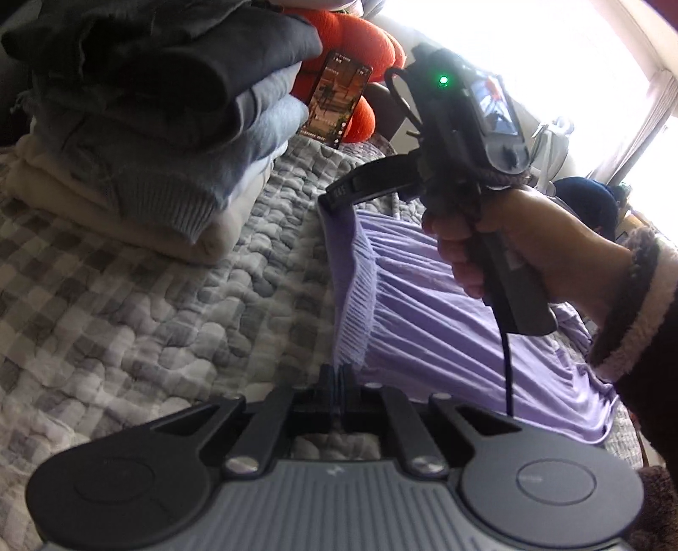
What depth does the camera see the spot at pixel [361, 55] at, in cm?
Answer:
around 35.7 centimetres
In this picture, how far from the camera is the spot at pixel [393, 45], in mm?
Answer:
around 410 millimetres
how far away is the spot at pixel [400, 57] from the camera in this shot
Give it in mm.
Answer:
around 431 millimetres
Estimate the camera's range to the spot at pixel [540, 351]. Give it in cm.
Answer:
around 28.0 centimetres
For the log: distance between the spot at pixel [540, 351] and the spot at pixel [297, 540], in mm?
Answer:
around 328 millimetres
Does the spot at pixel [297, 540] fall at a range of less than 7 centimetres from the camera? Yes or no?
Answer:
yes
